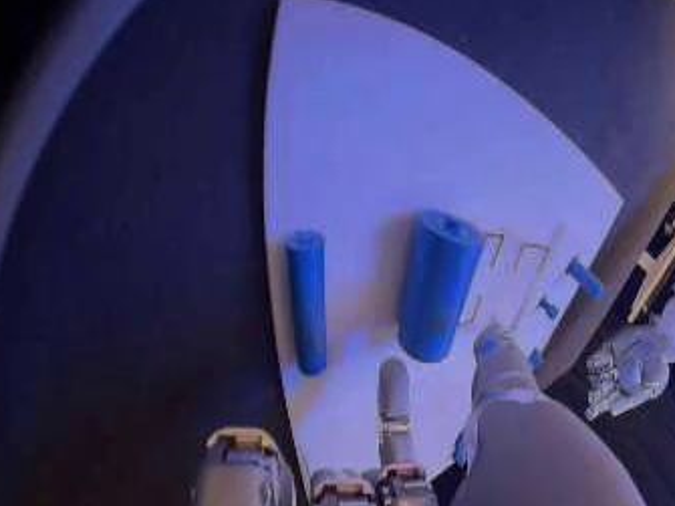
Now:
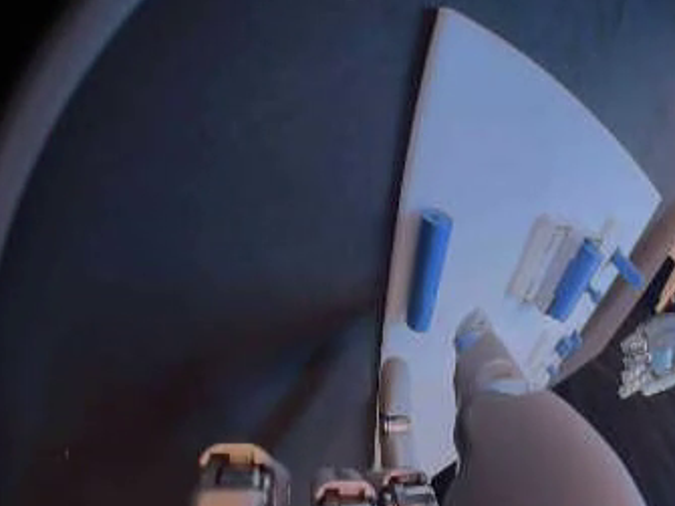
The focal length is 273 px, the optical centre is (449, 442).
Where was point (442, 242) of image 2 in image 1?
[313, 271]
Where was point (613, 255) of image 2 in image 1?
[570, 265]
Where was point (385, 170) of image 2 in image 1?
[240, 198]
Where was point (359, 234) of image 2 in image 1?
[223, 277]
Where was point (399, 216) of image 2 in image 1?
[267, 245]
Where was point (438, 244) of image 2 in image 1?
[307, 275]
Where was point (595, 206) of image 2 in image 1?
[540, 209]
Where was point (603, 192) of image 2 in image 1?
[549, 192]
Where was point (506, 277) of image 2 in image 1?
hidden
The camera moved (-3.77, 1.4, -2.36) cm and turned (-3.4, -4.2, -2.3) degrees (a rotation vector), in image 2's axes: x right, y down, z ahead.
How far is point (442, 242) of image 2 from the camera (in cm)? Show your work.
Same point in image 1: (313, 271)
Lens distortion: too large to triangulate
Depth ≈ 10.8 cm
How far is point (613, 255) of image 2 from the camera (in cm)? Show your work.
Same point in image 1: (570, 265)
Lens distortion: too large to triangulate
Depth ≈ 25.2 cm
